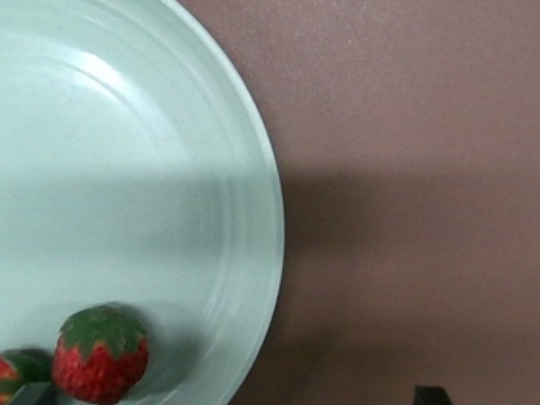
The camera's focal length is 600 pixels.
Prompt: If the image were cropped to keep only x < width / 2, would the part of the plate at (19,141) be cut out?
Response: no

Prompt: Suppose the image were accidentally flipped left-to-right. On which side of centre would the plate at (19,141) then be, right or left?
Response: right

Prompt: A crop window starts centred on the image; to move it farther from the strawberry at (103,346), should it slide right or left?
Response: right

